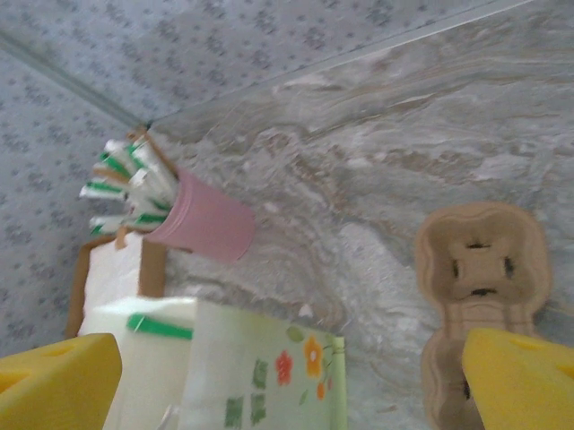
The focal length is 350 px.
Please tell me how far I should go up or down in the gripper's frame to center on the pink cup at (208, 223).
down 5.8 inches
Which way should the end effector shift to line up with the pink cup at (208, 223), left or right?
left
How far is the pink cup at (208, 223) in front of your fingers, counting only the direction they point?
14.6 inches
